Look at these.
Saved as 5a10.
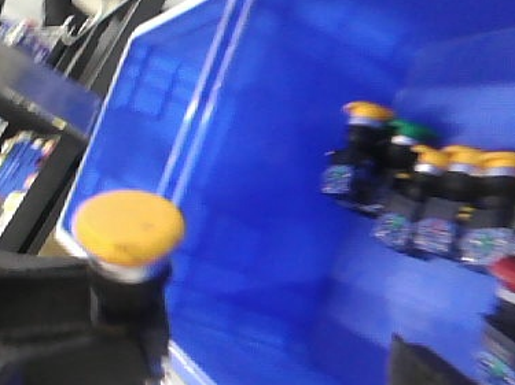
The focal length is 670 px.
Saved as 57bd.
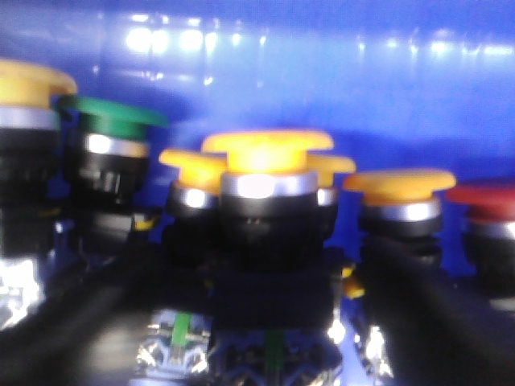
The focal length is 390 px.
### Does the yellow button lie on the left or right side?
right

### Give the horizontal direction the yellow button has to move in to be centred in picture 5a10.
right

